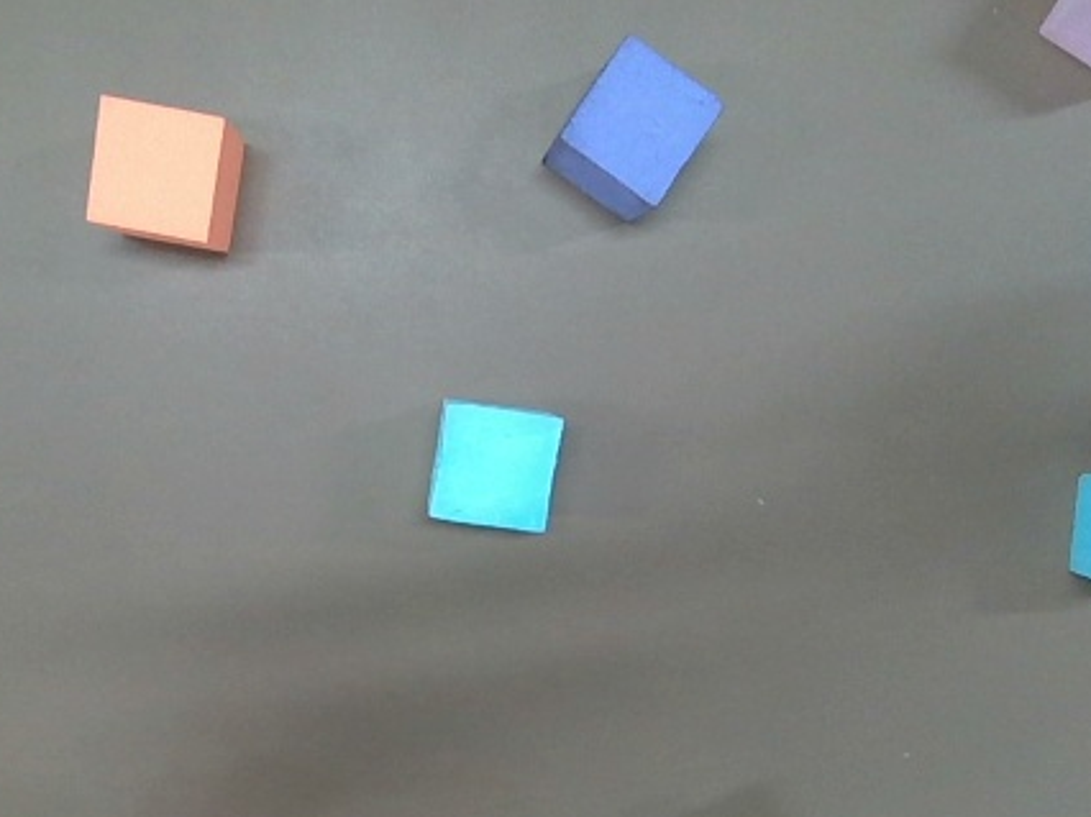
To fit around the blue block at [644, 119], the fingers should spread 5.7 centimeters.
